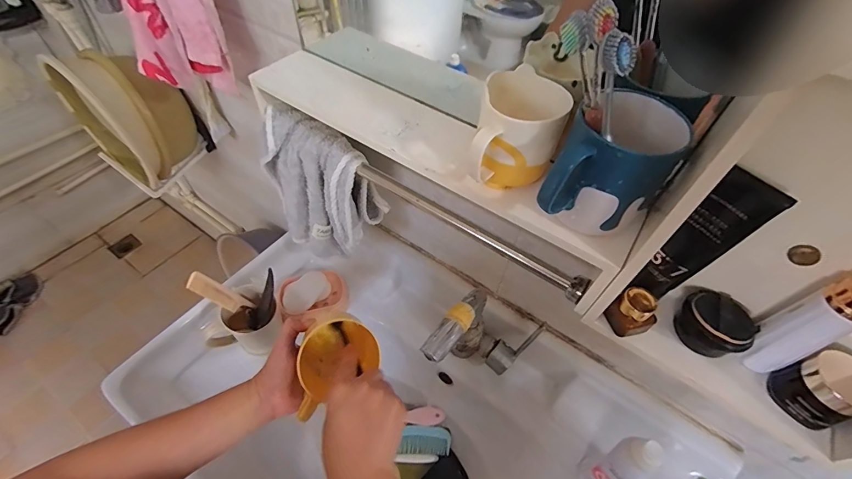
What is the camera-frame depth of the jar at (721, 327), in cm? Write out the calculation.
Edge pixels: (674, 326), (759, 326)
Actual size parallel to the image plane ≈ 8.4 cm
Size in pixels = 759 − 674 = 85 px
Focal length ≈ 390 px
Distance from the camera = focal length × actual size / size in pixels = 390 × 8.4 / 85 = 38.5 cm
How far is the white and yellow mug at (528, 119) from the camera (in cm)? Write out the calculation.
Edge pixels: (533, 68), (486, 185)
Actual size parallel to the image plane ≈ 12.2 cm
Size in pixels = √((533 − 486)² + (185 − 68)²) = 126 px
Distance from the camera = focal length × actual size / size in pixels = 390 × 12.2 / 126 = 37.8 cm
